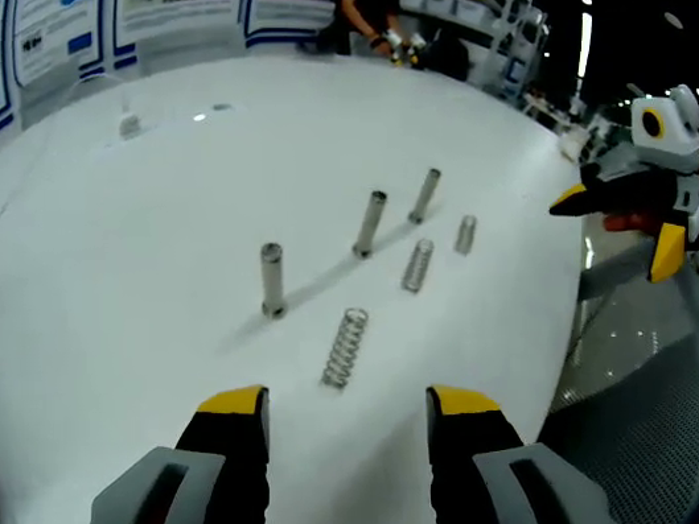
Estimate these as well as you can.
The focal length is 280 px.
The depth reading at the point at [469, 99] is 0.93 metres.
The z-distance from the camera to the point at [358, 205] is 0.27 metres.
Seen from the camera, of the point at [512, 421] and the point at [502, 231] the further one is the point at [502, 231].
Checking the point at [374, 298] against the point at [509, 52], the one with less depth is the point at [374, 298].
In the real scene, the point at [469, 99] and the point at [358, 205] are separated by 1.02 metres, point to point.
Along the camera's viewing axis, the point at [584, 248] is 0.34 metres out.
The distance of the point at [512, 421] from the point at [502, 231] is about 0.22 metres.
